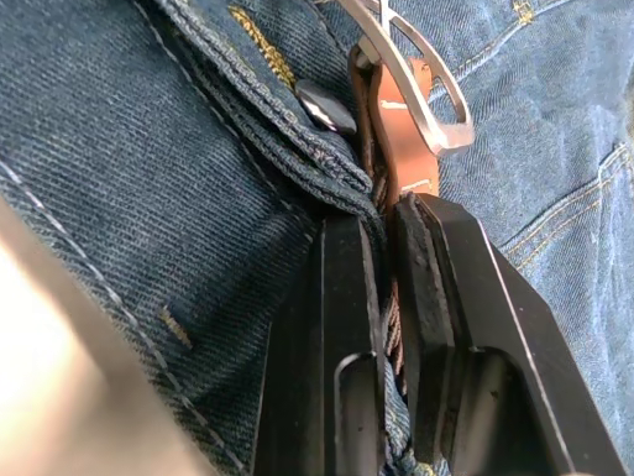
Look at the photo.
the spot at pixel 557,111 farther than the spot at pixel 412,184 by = 3.1 inches
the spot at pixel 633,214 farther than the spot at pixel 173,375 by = 6.1 inches
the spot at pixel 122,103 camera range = 3.3 inches
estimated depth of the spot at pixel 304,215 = 3.9 inches
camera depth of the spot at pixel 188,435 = 3.4 inches
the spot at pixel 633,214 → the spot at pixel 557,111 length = 3.9 inches
